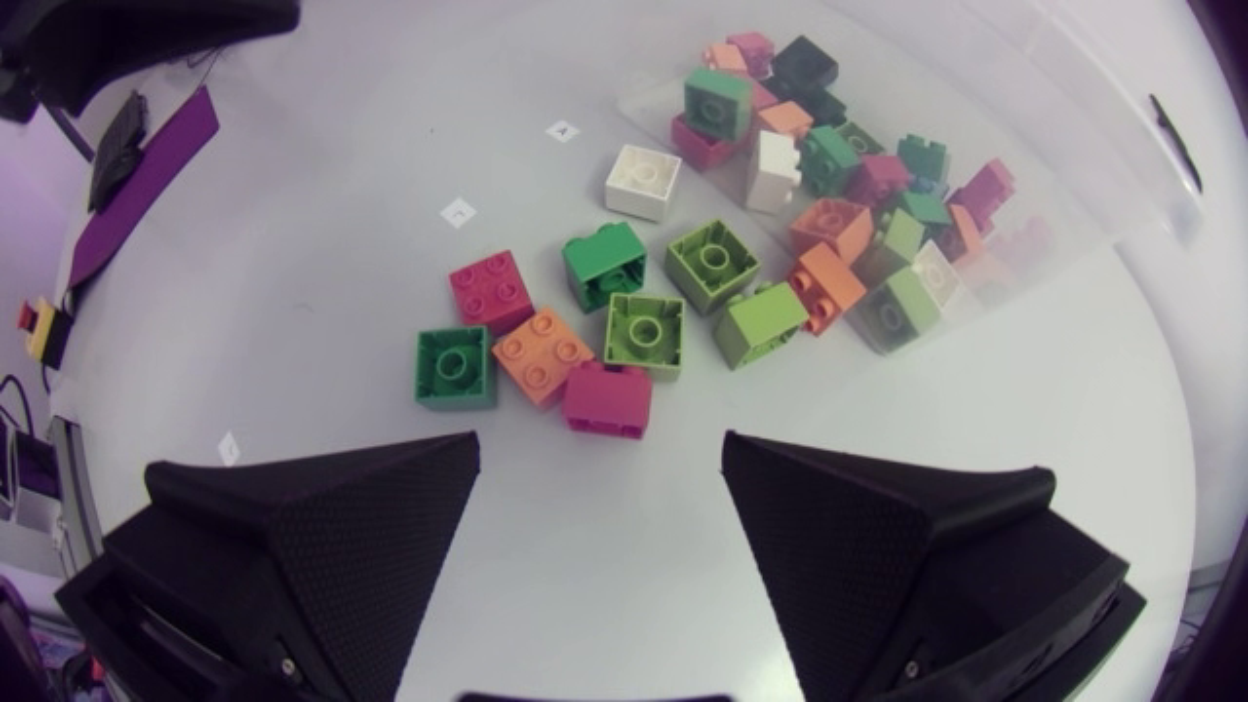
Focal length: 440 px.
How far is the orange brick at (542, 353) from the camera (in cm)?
17.8
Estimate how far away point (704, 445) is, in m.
0.18
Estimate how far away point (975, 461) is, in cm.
16.9
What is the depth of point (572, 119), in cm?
26.4
